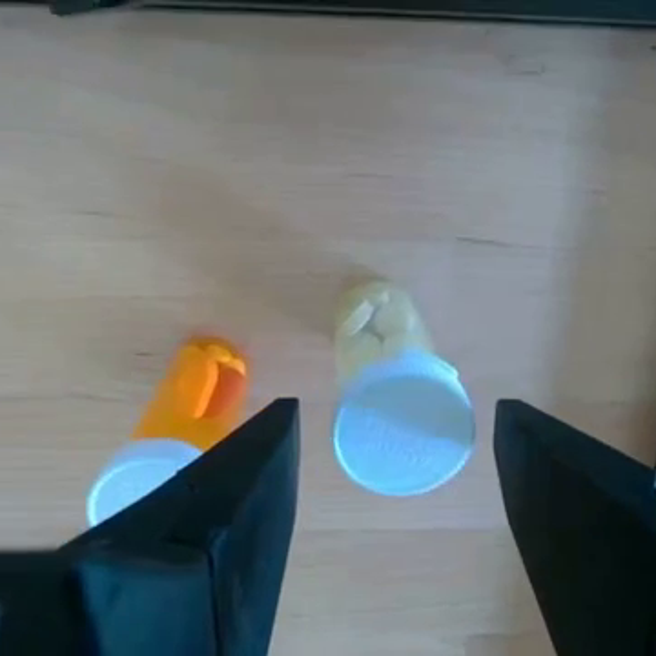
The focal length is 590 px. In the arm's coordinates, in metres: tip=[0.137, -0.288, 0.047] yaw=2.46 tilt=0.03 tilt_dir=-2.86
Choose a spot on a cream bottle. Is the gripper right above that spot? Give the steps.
Cream bottle: pixel (398, 405)
Spot straight below the gripper: (400, 424)
Error right in the image ~ -0.001 m
Error up in the image ~ 0.008 m
Image right, in the arm's axes = (cos(yaw), sin(yaw)) = (cos(2.46), sin(2.46)) = (-0.777, 0.630)
Image up, in the arm's axes = (-sin(yaw), cos(yaw)) = (-0.630, -0.777)
Move = error right * image right + error up * image up = -0.001 * (-0.777, 0.630) + 0.008 * (-0.630, -0.777) = (-0.004, -0.007) m
Target = tip + move = (0.137, -0.288) + (-0.004, -0.007) = (0.133, -0.295) m
Length of the move = sqrt((-0.004)**2 + (-0.007)**2) = 0.008 m
Lined up (within 0.02 m)? 0.008 < 0.02, so yes
